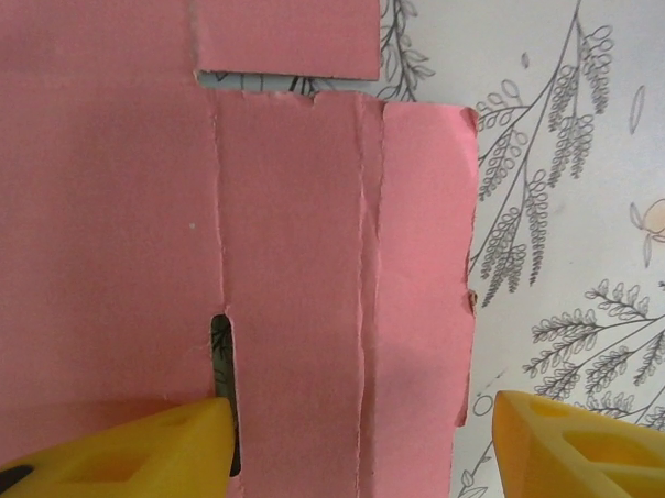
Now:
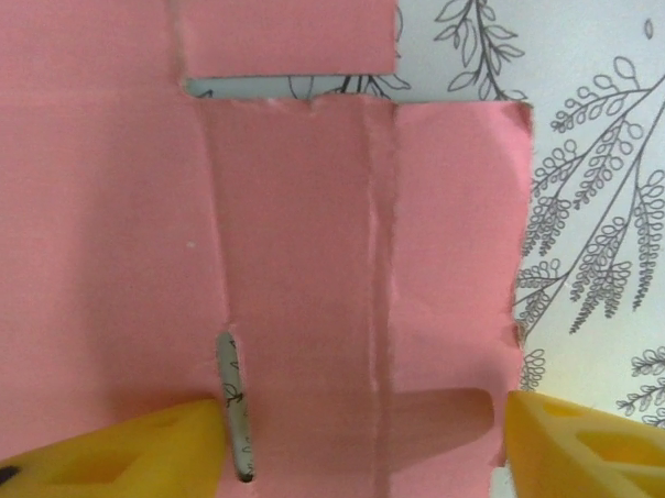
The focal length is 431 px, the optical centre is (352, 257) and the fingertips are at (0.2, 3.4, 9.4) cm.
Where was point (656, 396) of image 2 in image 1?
[553, 359]
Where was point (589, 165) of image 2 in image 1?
[489, 164]
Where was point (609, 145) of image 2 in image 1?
[503, 149]
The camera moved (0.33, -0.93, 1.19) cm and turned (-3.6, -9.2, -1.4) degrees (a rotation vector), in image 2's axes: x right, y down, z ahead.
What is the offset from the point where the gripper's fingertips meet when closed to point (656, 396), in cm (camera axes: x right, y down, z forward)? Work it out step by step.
Match in image 1: (553, 359)
Lens distortion: small
With the camera's turn undone = (553, 359) rotated by (3.6, 9.2, 1.4) degrees = (639, 345)
Disparity in y = 345 - 396 = -51 px
Pixels from centre = 345 - 257 = 88 px
Depth = (focal length · move down - pixels from centre · move ahead) / disparity = (431 · (-0.93) - 88 · 1.19) / (-51) = (-400.83 - 104.72) / (-51) = -505.55 / (-51) = 9.9 cm
Right of the camera = (x - centre x) · depth / focal length = (656 - 352) · 9.9 / 431 = 7.0 cm
Down from the camera = (y - centre y) · depth / focal length = (396 - 257) · 9.9 / 431 = 3.2 cm
From the fingertips = (right, down, depth) - fingertips = (7.0, 3.2, 9.9) - (0.2, 3.4, 9.4) = (6.8, -0.2, 0.5) cm
Between the fingers? no
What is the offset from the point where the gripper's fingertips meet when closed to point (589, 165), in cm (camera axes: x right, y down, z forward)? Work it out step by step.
Match in image 1: (489, 164)
Lens distortion: small
With the camera's turn undone = (489, 164) rotated by (3.6, 9.2, 1.4) degrees = (576, 132)
Disparity in y = 132 - 165 = -33 px
Pixels from centre = 132 - 257 = -125 px
Depth = (focal length · move down - pixels from centre · move ahead) / disparity = (431 · (-0.93) - (-125) · 1.19) / (-33) = (-400.83 - (-148.75)) / (-33) = -252.08 / (-33) = 7.6 cm
Right of the camera = (x - centre x) · depth / focal length = (589 - 352) · 7.6 / 431 = 4.2 cm
Down from the camera = (y - centre y) · depth / focal length = (165 - 257) · 7.6 / 431 = -1.6 cm
From the fingertips = (right, down, depth) - fingertips = (4.2, -1.6, 7.6) - (0.2, 3.4, 9.4) = (4.0, -5.0, -1.8) cm
Between the fingers? no
